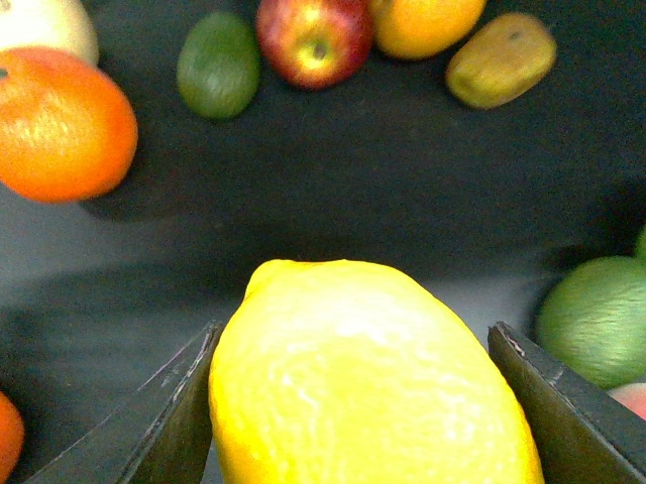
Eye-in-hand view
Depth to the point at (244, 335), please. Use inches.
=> about 3.0in
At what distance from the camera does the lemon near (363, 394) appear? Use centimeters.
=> about 6.7cm
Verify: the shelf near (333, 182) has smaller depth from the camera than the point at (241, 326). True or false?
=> false
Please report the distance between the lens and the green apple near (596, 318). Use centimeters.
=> about 21.2cm
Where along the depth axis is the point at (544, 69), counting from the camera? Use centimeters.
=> about 28.1cm
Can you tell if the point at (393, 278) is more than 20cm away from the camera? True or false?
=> false
